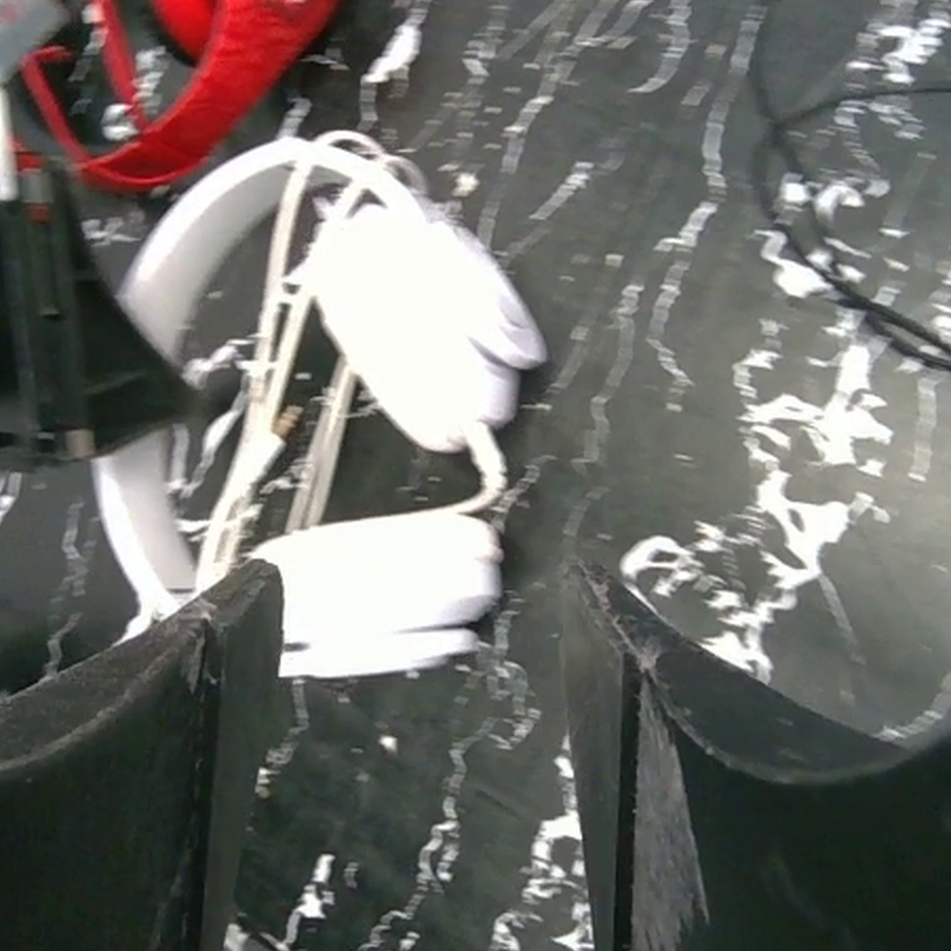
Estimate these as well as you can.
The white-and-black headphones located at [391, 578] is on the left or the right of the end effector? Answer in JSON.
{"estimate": "left"}

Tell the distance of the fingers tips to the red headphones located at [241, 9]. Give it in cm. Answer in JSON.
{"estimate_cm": 27.5}

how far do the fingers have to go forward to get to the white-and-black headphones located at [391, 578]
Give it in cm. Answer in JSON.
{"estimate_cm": 7.4}

